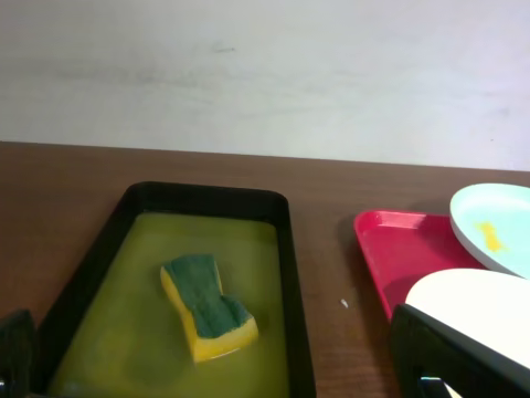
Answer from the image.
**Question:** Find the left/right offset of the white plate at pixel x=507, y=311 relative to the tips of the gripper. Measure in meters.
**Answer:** Looks like 0.268 meters to the right.

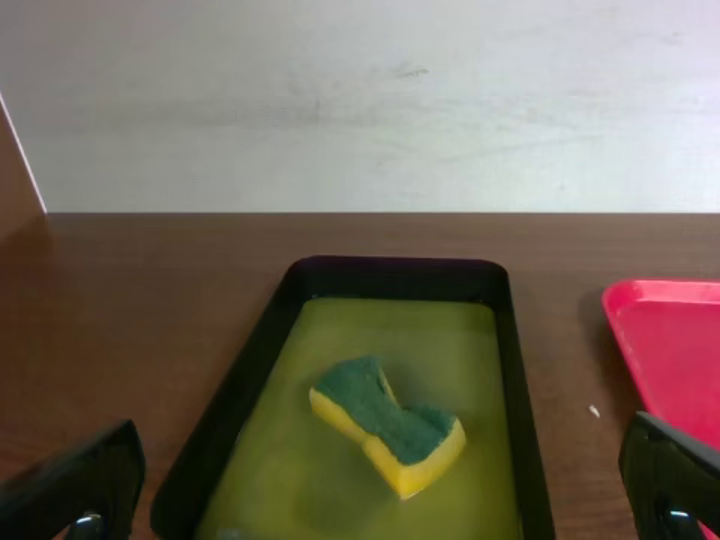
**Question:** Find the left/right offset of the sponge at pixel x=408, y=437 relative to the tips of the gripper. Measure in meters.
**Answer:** Looks like 0.013 meters to the right.

